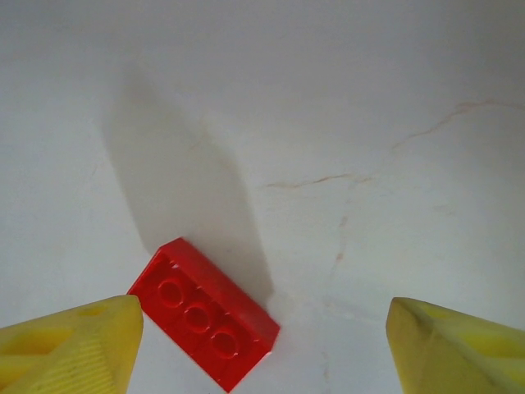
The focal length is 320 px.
> Give me the side offset to the red lego at (203, 311), measured from the fingertips.
Probably 2.7 cm to the left.
> Forward gap along the gripper's pointing direction between gripper tips and the red lego at (203, 311)?
3.3 cm or so.
